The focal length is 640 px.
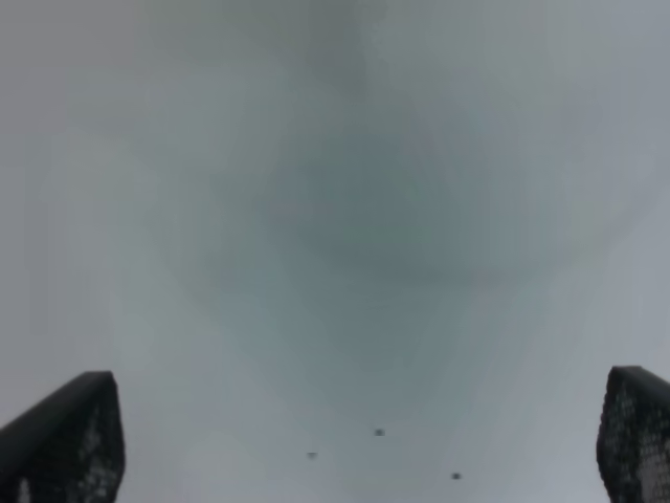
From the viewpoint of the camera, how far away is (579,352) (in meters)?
0.24

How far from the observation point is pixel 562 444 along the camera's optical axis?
24.6 centimetres

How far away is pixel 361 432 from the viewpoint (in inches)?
9.83

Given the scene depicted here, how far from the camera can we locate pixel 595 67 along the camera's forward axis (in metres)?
0.24

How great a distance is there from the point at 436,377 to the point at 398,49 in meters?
0.13

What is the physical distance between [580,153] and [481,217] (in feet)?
0.14

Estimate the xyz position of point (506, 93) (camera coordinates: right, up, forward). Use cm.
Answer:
(6.3, 5.9, 24.0)

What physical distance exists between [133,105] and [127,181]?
2.9 centimetres

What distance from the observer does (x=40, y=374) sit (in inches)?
10.02

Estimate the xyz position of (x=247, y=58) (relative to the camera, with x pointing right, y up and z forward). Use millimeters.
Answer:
(-34, 74, 244)

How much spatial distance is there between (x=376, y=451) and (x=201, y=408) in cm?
7.1

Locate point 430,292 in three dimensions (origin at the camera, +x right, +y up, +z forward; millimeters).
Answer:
(36, -16, 245)

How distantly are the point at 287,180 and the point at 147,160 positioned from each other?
55mm

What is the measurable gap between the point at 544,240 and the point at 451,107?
0.06 meters

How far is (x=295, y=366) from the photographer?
0.25 meters

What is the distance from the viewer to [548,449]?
0.25 meters

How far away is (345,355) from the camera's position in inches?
9.78

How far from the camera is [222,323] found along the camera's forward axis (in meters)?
0.25
